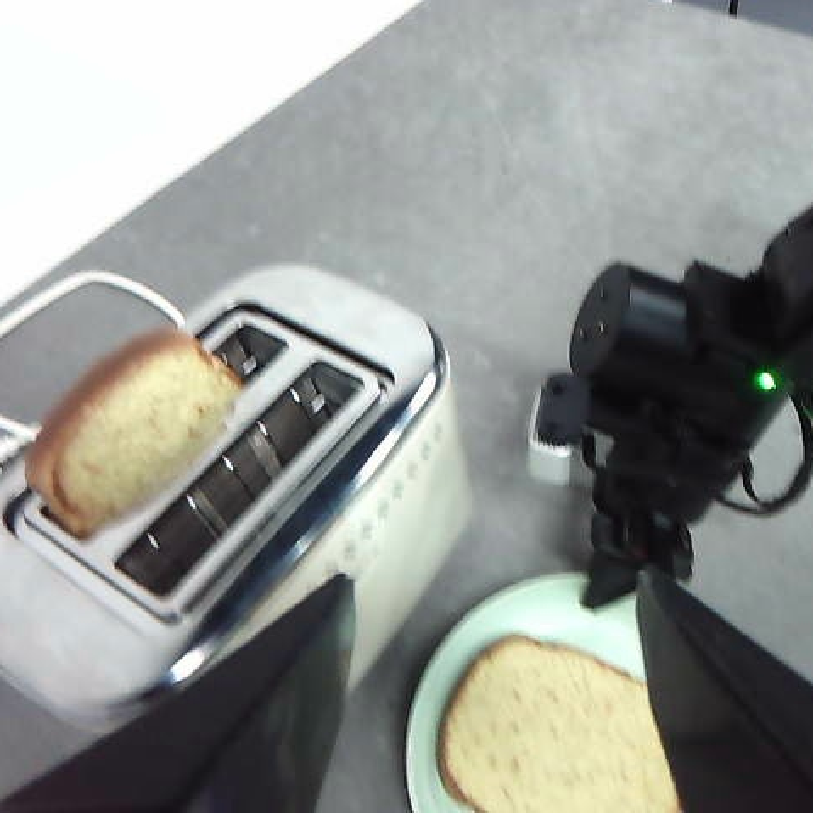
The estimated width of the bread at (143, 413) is 6.2 cm.
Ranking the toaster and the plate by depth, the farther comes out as the plate.
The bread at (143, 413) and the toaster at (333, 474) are 9.6 cm apart.
